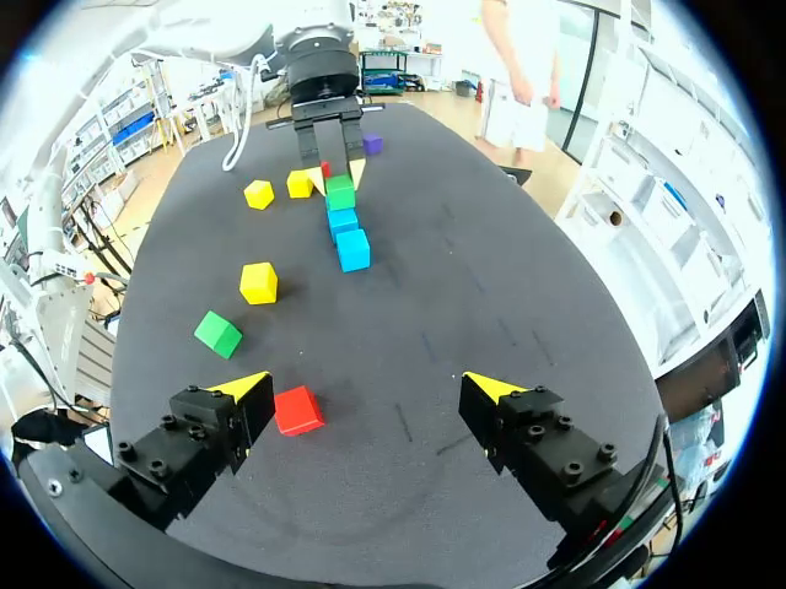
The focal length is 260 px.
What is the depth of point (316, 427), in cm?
18.4
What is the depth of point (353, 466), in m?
0.167
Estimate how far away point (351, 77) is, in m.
0.185
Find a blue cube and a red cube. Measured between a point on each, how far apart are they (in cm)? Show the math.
Blue cube: pixel (353, 246), depth ≈ 25.8 cm
Red cube: pixel (299, 416), depth ≈ 16.3 cm
Difference in the image plane ≈ 13.7 cm
Depth difference = 25.8 - 16.3 = 9.5 cm
Total distance = sqrt(difference in the image plane^2 + depth difference^2) = sqrt(13.7^2 + 9.5^2) = 16.7 cm
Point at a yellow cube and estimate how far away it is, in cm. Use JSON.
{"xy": [258, 281], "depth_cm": 23.1}
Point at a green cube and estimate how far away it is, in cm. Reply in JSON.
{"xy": [214, 331], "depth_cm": 19.8}
